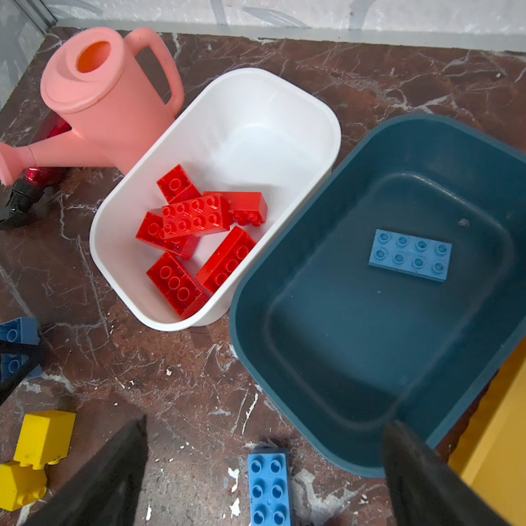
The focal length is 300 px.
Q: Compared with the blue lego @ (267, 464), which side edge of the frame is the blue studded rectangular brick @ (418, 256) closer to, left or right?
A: Right.
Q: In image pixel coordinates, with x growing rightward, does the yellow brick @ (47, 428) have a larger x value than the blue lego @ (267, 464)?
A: No.
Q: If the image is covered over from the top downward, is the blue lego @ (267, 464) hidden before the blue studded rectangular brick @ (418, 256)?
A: No.
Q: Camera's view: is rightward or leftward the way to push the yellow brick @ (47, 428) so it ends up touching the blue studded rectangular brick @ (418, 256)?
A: Rightward.
